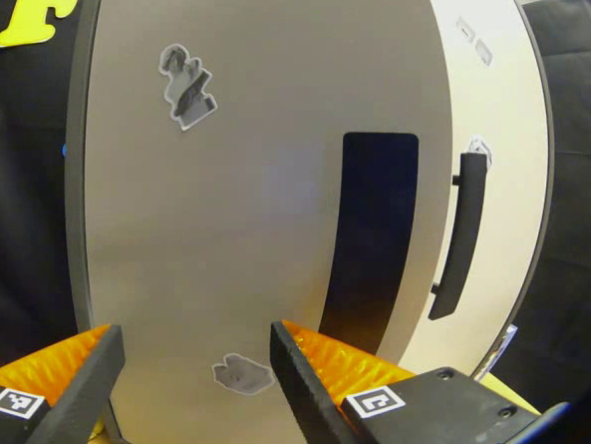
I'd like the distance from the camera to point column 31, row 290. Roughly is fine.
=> 0.64 m
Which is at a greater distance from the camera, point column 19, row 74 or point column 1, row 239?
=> point column 1, row 239
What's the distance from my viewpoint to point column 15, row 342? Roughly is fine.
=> 0.64 m
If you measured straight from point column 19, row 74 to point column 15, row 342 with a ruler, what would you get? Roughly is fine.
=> 0.92 m
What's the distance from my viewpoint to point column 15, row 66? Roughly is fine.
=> 0.48 m
